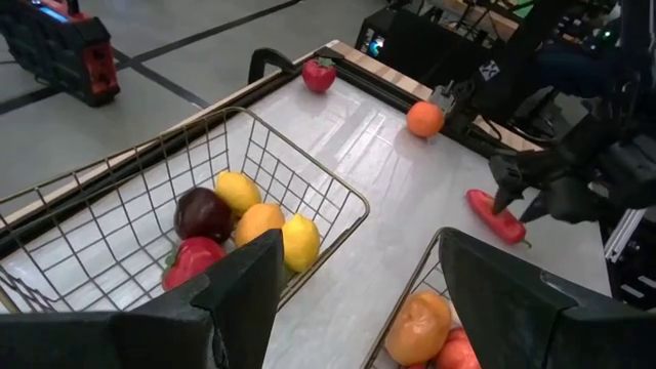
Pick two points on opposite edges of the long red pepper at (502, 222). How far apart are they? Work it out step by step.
Physical size ≈ 12.3 cm
Opposite edges: (468, 190), (521, 240)
Apparent size = √((521 − 468)² + (240 − 190)²) = 73 px
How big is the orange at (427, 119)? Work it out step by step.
Physical size ≈ 7.4 cm
Opposite edges: (407, 119), (443, 119)
Apparent size = 443 − 407 = 36 px
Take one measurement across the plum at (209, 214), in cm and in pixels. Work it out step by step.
Physical size ≈ 6.4 cm
Opposite edges: (176, 211), (232, 217)
Apparent size = √((232 − 176)² + (217 − 211)²) = 56 px
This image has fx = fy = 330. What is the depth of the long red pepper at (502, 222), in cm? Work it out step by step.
Distance = focal length × physical size ÷ apparent size = 330 × 12.3 ÷ 73 = 55.6 cm
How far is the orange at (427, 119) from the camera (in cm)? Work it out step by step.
Distance = focal length × physical size ÷ apparent size = 330 × 7.4 ÷ 36 = 67.8 cm
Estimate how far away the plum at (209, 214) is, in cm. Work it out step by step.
Distance = focal length × physical size ÷ apparent size = 330 × 6.4 ÷ 56 = 37.7 cm
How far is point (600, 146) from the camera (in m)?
0.428
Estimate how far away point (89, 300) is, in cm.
34.4
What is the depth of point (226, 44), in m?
2.583
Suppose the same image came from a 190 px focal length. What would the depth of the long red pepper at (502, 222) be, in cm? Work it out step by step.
Distance = focal length × physical size ÷ apparent size = 190 × 12.3 ÷ 73 = 32.0 cm
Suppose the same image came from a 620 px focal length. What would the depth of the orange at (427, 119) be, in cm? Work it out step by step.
Distance = focal length × physical size ÷ apparent size = 620 × 7.4 ÷ 36 = 127.4 cm
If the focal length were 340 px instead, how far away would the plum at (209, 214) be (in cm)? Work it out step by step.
Distance = focal length × physical size ÷ apparent size = 340 × 6.4 ÷ 56 = 38.9 cm
